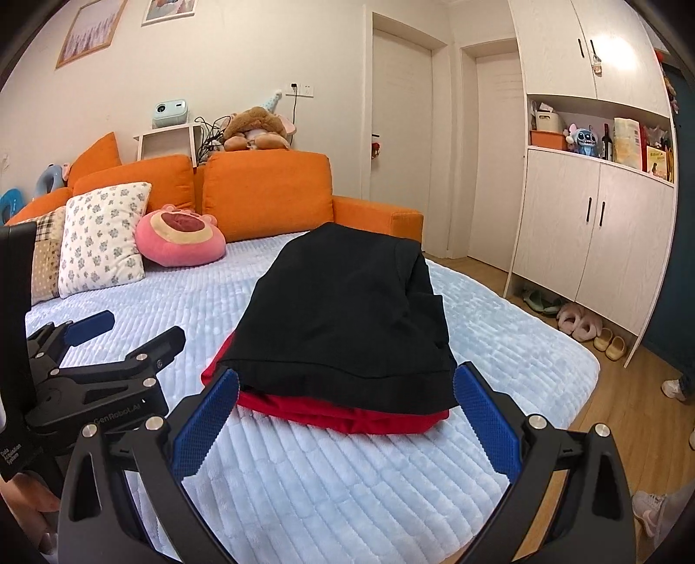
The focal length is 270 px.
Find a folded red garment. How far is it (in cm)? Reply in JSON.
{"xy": [348, 419], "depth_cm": 25.5}
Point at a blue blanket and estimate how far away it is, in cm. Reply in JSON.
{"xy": [348, 486], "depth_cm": 19.4}
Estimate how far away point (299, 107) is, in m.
1.246
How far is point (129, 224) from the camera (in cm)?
67.8
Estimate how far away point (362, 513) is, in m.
0.167
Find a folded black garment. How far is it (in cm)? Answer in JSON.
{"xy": [348, 313], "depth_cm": 28.6}
